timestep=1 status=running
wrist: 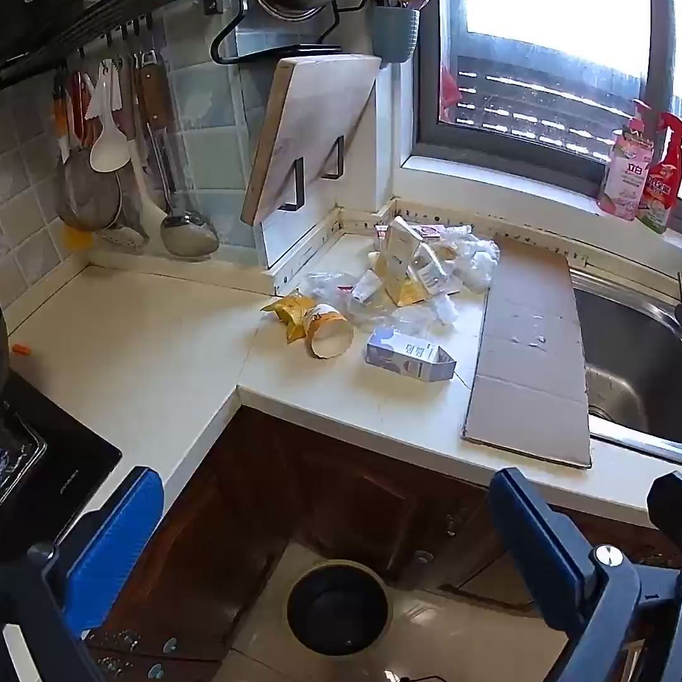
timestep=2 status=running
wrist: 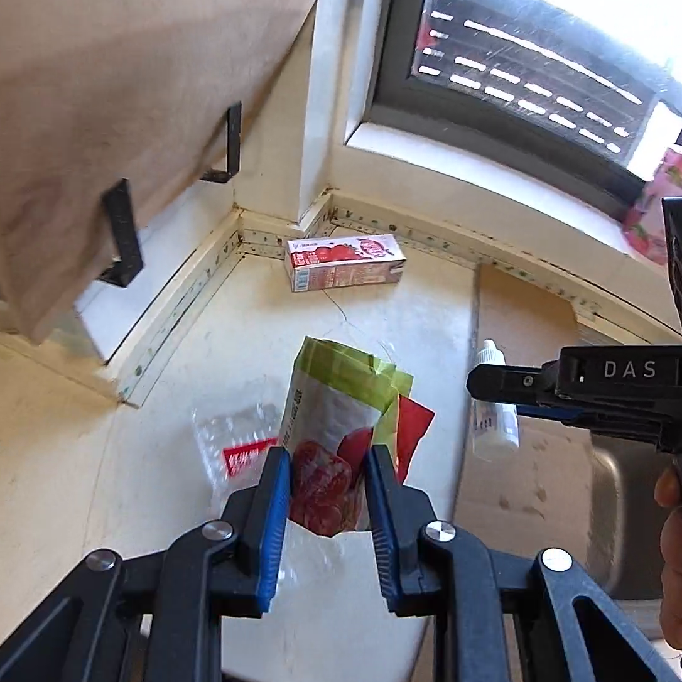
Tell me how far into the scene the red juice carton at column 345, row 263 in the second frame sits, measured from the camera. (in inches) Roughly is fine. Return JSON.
{"answer_in": 17}
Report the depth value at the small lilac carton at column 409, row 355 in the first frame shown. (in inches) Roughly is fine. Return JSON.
{"answer_in": 18}
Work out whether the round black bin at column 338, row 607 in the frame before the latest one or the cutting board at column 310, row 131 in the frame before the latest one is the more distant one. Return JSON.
{"answer": "round black bin"}
